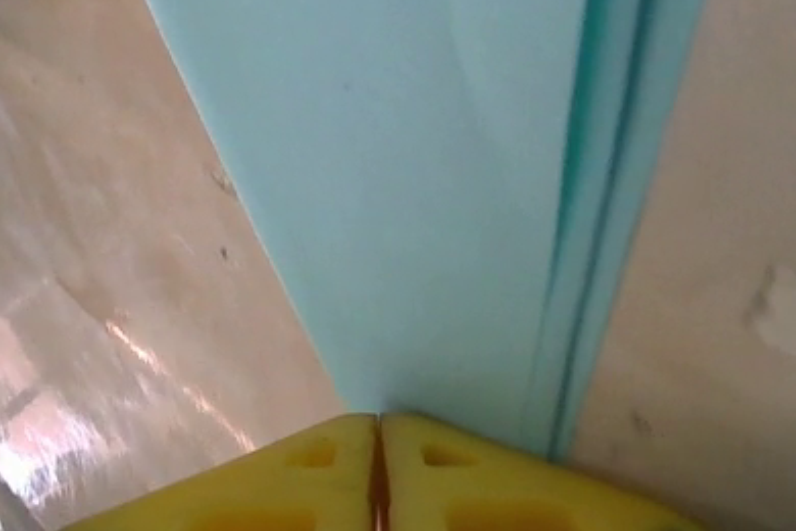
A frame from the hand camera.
Operator: How far forward is the stacked layers at (405, 62), measured from the fingertips along where the gripper points (inches)?
Robot: 0.2 in
Operator: If the end effector should aim straight at the stacked layers at (405, 62), what in-plane move is needed (inches)?
Robot: 0.1 in to the right and 1.8 in up
